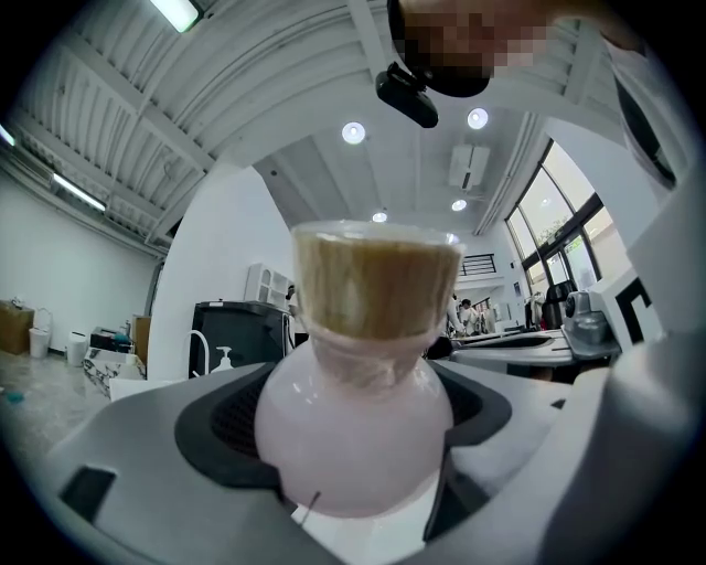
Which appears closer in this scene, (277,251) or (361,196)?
(277,251)

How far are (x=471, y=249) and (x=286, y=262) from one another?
6.586 meters

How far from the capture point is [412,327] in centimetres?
5.8

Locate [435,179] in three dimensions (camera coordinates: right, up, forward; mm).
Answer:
(2901, 3660, 5003)

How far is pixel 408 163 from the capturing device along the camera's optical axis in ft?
15.113

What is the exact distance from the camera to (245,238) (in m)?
2.257

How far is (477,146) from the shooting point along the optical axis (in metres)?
3.080

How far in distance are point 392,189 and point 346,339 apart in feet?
22.232

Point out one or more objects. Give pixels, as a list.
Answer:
- bottle (359, 425)

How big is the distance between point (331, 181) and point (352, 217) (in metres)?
2.092

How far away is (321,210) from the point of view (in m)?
6.636

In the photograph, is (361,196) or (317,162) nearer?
(317,162)

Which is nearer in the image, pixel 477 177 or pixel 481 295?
pixel 477 177

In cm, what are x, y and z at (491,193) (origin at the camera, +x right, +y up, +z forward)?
(469.5, 302.3, 429.8)

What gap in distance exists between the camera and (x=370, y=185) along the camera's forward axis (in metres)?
5.660

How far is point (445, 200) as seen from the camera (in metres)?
5.799

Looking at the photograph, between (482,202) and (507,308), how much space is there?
4.005m

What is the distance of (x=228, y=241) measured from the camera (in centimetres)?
193.8
